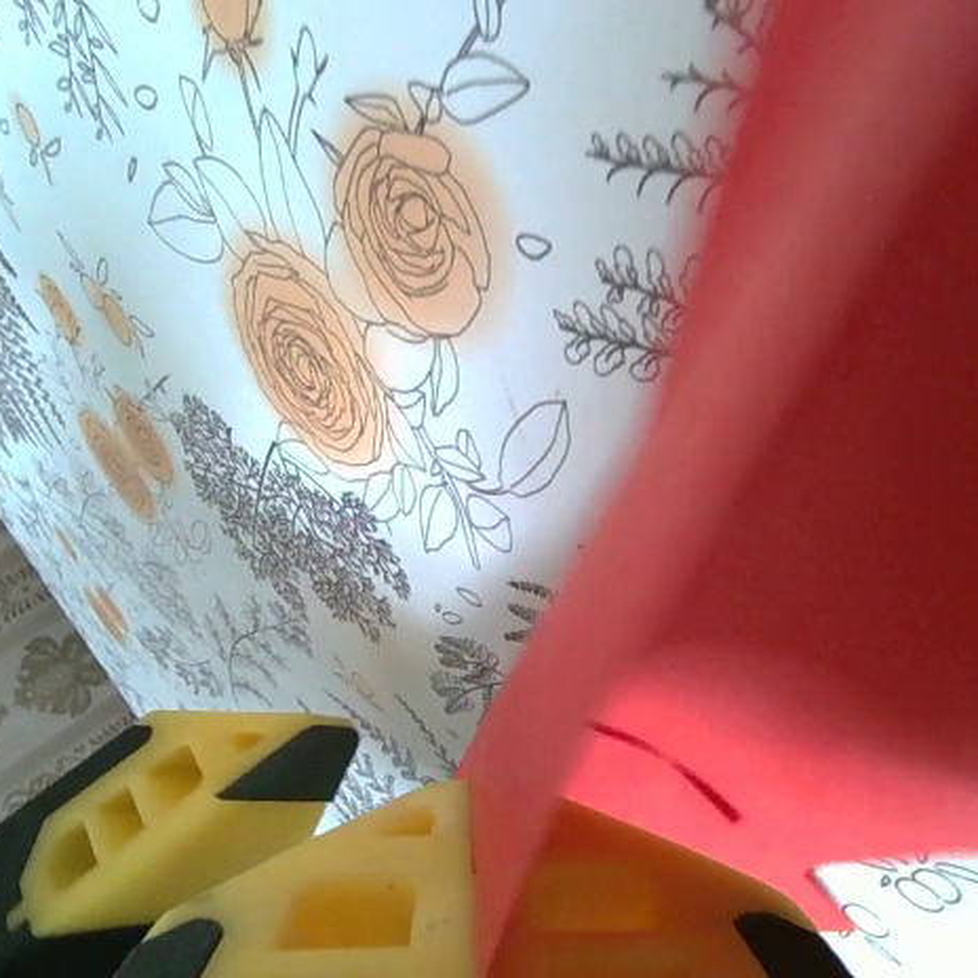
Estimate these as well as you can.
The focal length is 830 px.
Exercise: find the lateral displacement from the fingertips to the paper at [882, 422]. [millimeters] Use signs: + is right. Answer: 31
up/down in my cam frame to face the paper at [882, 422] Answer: up
